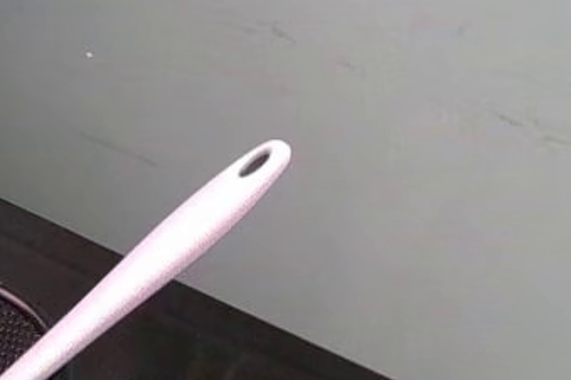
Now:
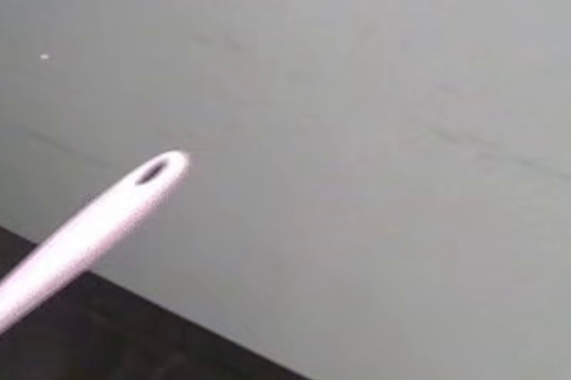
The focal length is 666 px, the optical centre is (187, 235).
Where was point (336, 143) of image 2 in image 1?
[390, 132]
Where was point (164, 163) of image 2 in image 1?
[267, 153]
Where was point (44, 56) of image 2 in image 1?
[89, 54]
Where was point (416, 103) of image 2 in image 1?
[475, 88]
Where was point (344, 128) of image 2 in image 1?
[399, 116]
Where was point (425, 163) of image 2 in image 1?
[485, 150]
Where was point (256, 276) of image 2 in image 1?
[310, 270]
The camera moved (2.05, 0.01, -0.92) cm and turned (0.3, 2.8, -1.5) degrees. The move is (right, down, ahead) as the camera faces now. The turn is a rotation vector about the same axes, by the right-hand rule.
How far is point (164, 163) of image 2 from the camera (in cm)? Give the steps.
Same point in image 1: (267, 153)
Lens distortion: small
Without the rotation = (267, 153) rotated by (-0.3, -2.8, 1.5) degrees = (236, 159)
Parallax in x = 236 - 164 = 72 px
Pixels from centre = 236 - 187 = 49 px
Depth = (focal length * move right - pixels from centre * move ahead) / parallax = (666 * 2.05 - 49 * (-0.92)) / 72 = (1365.3 - (-45.08)) / 72 = 1410.38 / 72 = 19.6 cm
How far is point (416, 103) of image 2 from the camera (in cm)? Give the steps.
Same point in image 1: (475, 88)
Lens distortion: small
Without the rotation = (475, 88) rotated by (-0.3, -2.8, 1.5) degrees = (440, 102)
Parallax in x = 440 - 416 = 24 px
Pixels from centre = 440 - 187 = 253 px
Depth = (focal length * move right - pixels from centre * move ahead) / parallax = (666 * 2.05 - 253 * (-0.92)) / 24 = (1365.3 - (-232.76)) / 24 = 1598.06 / 24 = 66.6 cm
